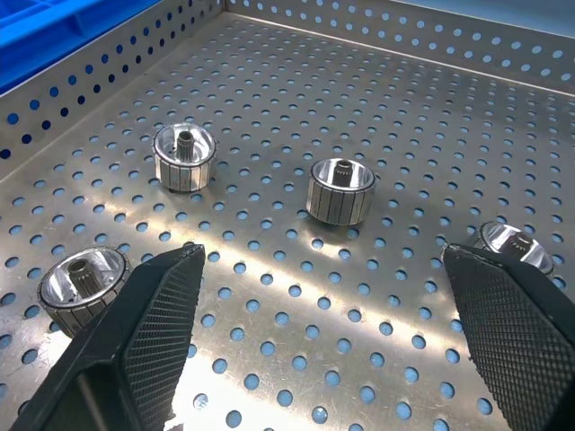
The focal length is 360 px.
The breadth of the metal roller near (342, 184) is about 1.4 inches.
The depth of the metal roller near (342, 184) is 8.0 inches.
